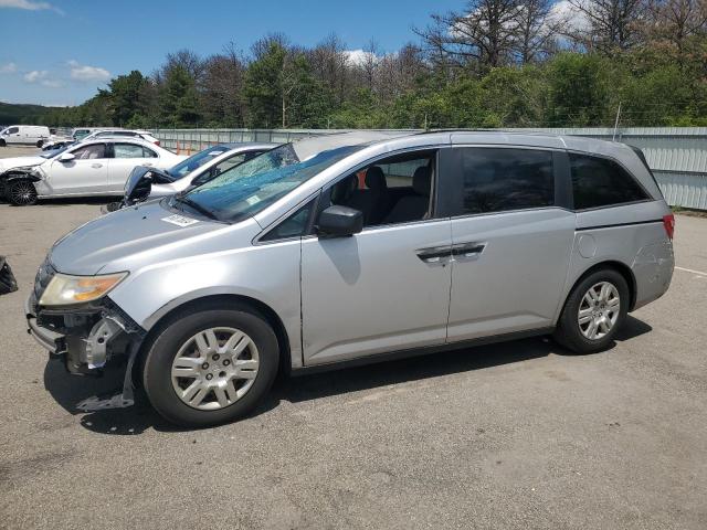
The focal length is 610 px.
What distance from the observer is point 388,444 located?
352 cm

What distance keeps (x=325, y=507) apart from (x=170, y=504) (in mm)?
736

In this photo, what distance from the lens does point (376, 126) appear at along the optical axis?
96.0 ft

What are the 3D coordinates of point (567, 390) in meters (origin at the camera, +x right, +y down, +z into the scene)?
(1.52, 0.89, 4.34)

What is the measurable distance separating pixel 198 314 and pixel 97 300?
1.80 ft

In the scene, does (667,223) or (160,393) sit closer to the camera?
(160,393)

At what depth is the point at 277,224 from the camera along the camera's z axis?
3709mm

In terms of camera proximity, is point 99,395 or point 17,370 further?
point 17,370

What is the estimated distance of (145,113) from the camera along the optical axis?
7300 centimetres

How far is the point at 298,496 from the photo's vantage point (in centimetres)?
300

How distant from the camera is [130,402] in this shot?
3387 millimetres

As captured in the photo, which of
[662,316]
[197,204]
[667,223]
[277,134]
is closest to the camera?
[197,204]

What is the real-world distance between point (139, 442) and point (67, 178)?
41.0ft

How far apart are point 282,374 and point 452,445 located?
3.87ft

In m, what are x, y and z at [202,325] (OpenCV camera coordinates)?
(-0.85, 0.34, 3.45)

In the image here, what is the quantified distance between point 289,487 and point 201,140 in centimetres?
3907

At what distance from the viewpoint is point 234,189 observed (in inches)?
173

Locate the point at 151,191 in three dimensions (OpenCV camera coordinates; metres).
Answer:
(-3.02, -1.10, 9.15)

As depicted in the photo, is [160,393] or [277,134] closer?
[160,393]

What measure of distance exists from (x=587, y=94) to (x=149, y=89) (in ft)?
202

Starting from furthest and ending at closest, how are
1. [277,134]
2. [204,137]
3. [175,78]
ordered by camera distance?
[175,78] > [204,137] > [277,134]

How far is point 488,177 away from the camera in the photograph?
4418 millimetres

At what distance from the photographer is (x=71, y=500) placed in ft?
9.55
